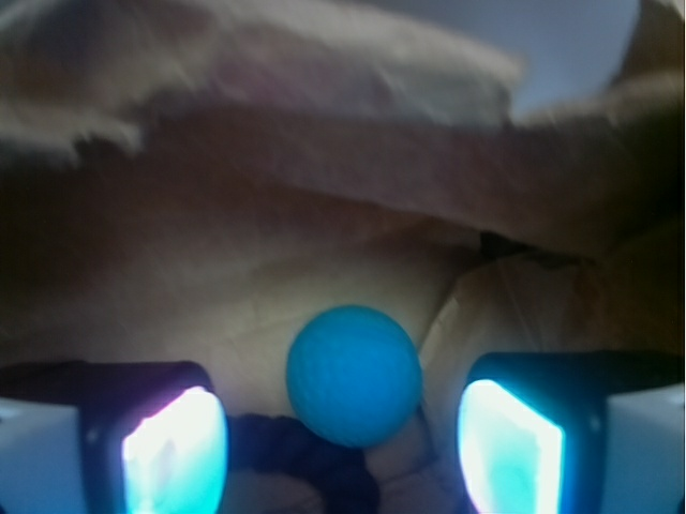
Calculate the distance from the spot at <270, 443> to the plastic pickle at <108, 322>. I'd need a view that shows the plastic pickle, and this one doesn't.
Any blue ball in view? Yes.
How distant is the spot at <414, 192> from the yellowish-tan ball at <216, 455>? I'd need a view that shows the yellowish-tan ball, and this one doesn't.
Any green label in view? No.
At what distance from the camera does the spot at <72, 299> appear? Roughly 4.3 in.
